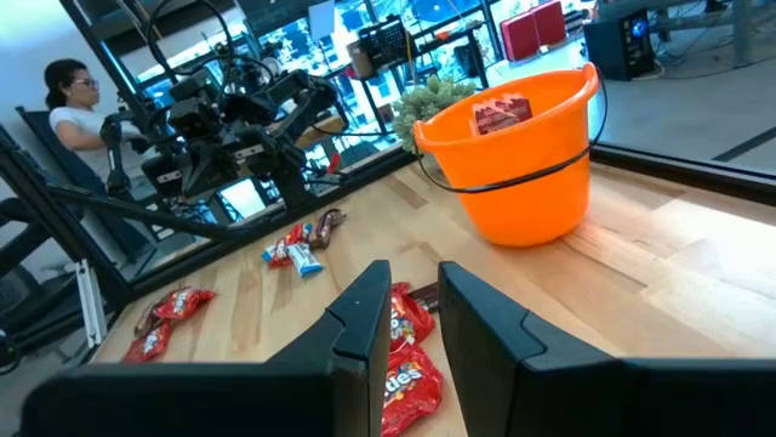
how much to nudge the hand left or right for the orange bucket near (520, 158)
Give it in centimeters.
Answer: 9.7 to the right
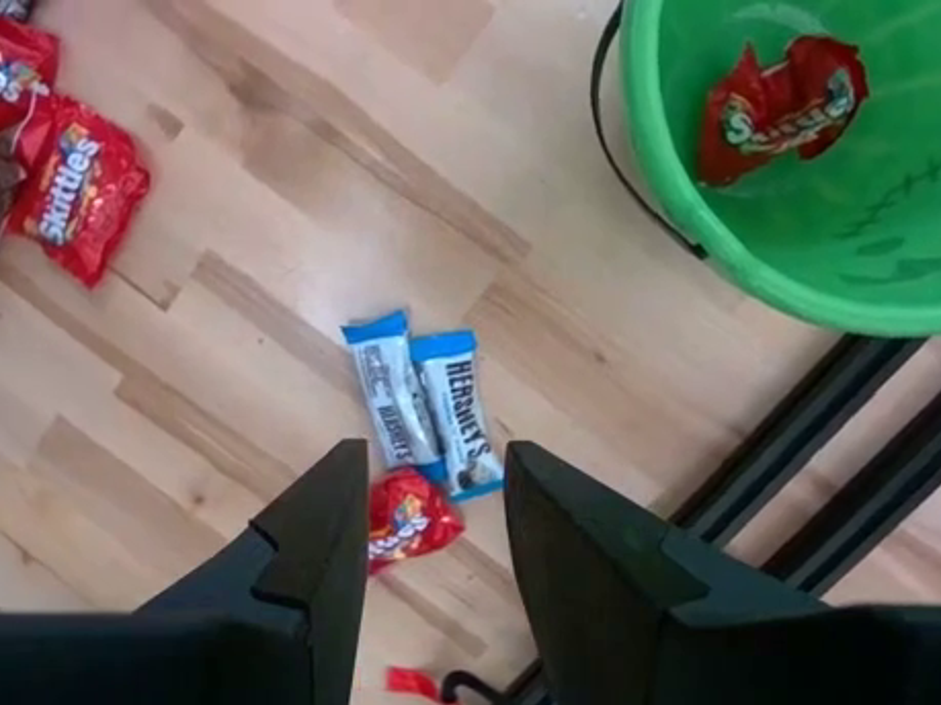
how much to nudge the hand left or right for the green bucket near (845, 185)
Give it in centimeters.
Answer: 19.3 to the right
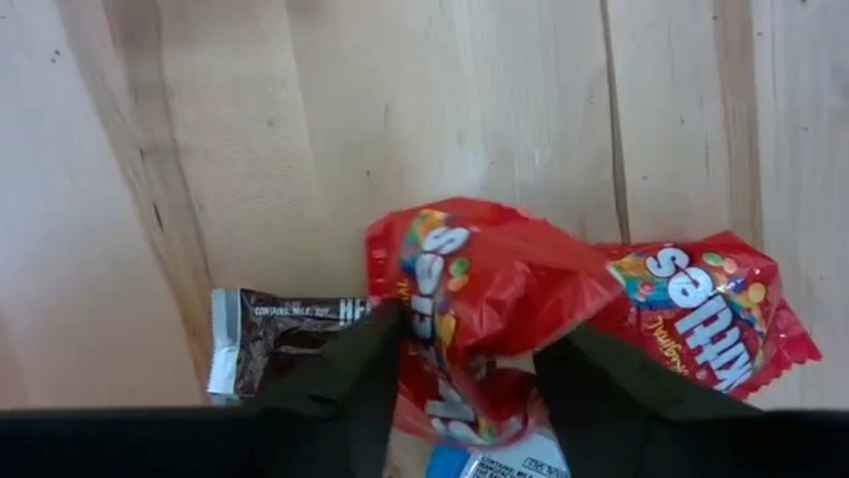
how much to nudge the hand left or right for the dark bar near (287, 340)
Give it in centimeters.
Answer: 4.7 to the left
